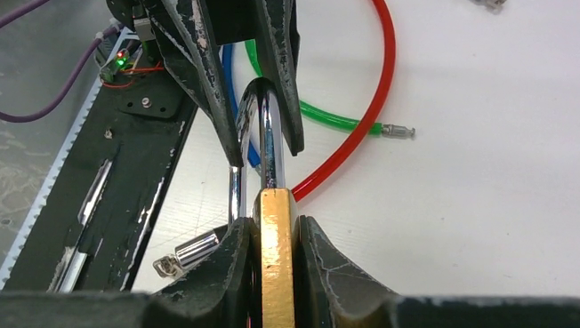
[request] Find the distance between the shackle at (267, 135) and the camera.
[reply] I'd say 13.3 centimeters.
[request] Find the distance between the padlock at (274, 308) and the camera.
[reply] I'd say 9.6 centimeters.
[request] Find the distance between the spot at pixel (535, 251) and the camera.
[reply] I'd say 33.9 centimeters.
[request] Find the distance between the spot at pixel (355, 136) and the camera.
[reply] I'd say 37.7 centimeters.
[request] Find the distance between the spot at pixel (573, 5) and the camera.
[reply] I'd say 46.3 centimeters.
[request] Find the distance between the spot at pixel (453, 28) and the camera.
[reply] I'd say 46.0 centimeters.
